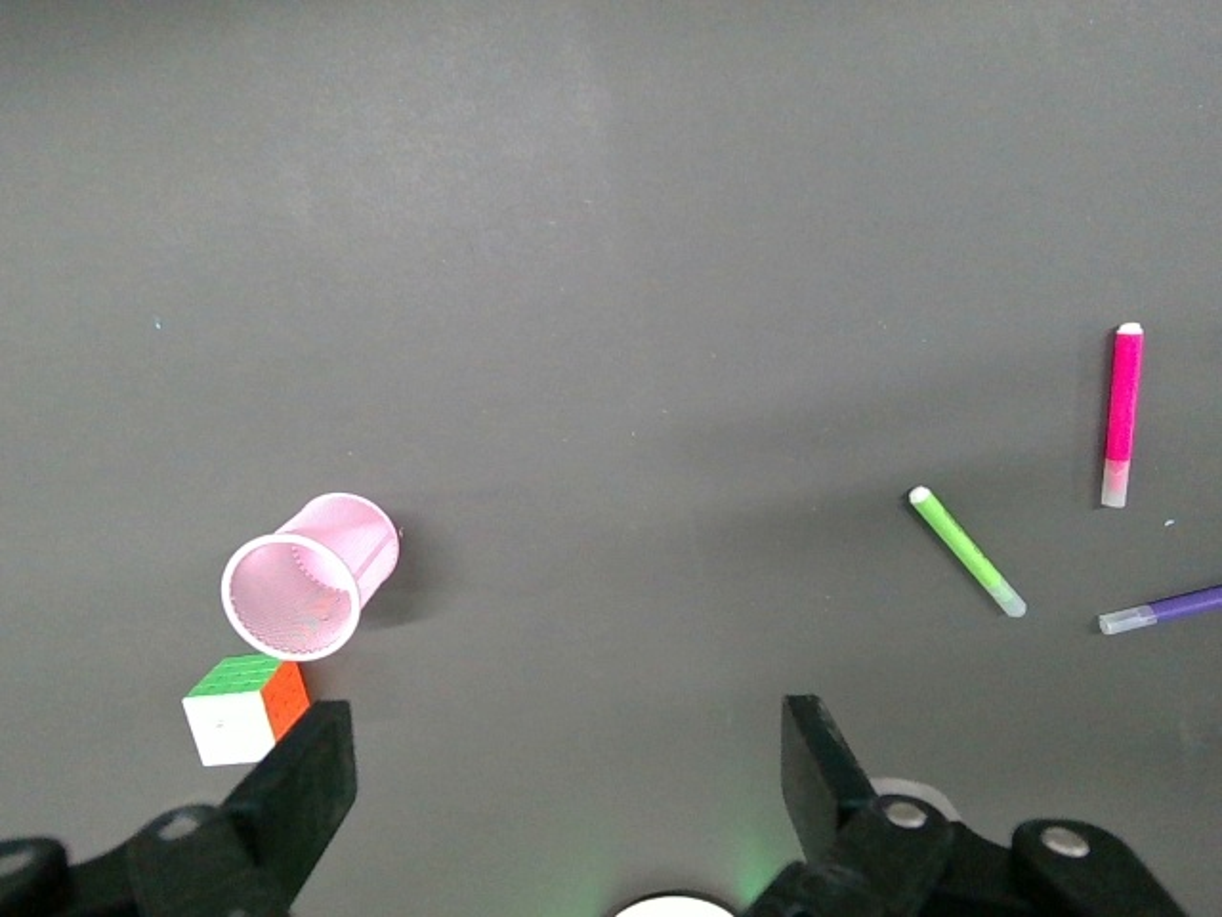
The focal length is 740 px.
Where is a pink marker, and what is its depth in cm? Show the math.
Position in the image: (1121, 411)
Edge pixels: (1112, 507), (1130, 323)
Span in pixels = √((1130 − 1112)² + (507 − 323)²) = 185 px
Real span ≈ 13.3 cm
Depth = focal length × real span ÷ span in pixels = 740 × 13.3 ÷ 185 = 53.2 cm
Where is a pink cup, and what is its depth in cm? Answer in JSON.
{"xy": [306, 574], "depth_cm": 54.6}
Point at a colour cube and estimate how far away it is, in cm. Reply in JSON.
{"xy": [245, 703], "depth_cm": 54.3}
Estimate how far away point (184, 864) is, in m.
0.10
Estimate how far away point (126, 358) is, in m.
0.53
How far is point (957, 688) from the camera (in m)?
0.58
